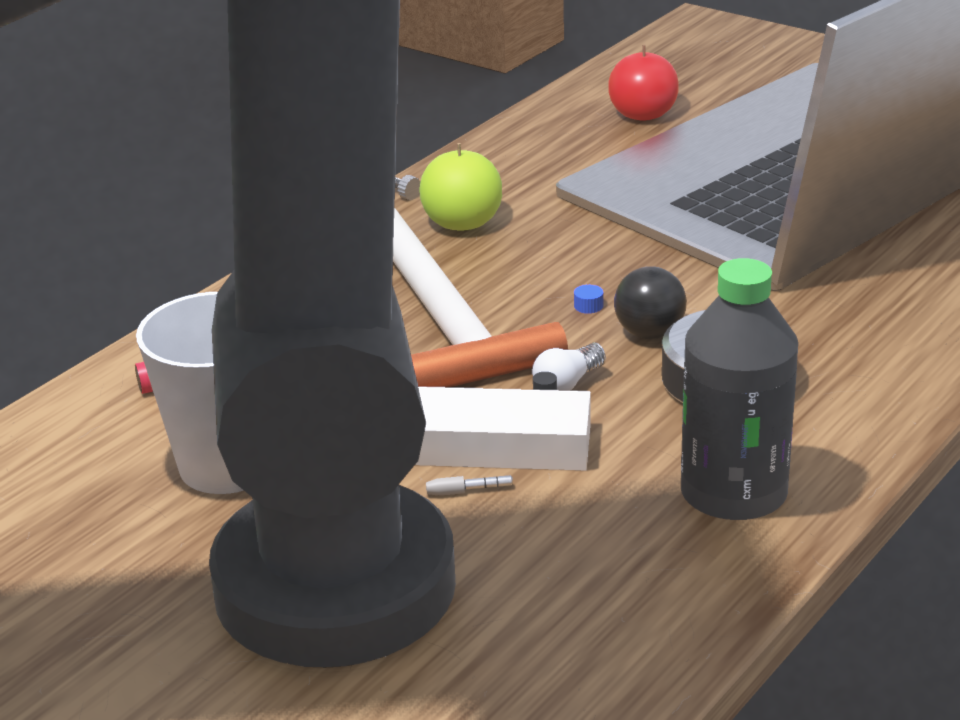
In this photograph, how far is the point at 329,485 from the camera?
91.2 cm

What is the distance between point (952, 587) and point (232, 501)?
1.161m

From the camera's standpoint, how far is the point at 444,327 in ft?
4.052

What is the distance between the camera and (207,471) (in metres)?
1.093

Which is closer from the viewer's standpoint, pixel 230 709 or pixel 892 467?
pixel 230 709

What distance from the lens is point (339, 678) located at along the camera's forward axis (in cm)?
95.8

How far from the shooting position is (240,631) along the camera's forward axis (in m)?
0.972

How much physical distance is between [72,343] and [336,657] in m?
1.668

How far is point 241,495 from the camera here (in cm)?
110.2

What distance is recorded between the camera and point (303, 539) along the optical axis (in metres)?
0.953

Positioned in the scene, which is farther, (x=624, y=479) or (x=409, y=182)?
(x=409, y=182)

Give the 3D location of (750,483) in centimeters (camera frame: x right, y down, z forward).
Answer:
(15.9, 7.3, 104.9)

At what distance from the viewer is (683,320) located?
119.2 cm

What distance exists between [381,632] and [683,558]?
19.0cm

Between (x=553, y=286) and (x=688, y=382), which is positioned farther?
(x=553, y=286)

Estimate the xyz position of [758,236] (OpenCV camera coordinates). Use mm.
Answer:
(208, -92, 1334)

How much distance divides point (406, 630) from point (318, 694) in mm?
58
